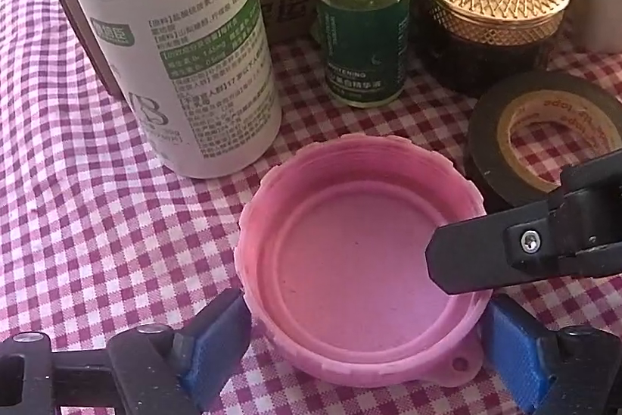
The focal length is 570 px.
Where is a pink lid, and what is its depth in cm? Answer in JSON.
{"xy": [362, 267], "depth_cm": 14.5}
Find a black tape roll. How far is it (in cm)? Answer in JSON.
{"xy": [552, 136], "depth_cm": 19.4}
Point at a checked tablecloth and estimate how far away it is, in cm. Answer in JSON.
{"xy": [63, 216], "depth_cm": 18.3}
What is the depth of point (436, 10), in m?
0.189
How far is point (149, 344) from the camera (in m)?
0.091
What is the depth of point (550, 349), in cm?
9.6
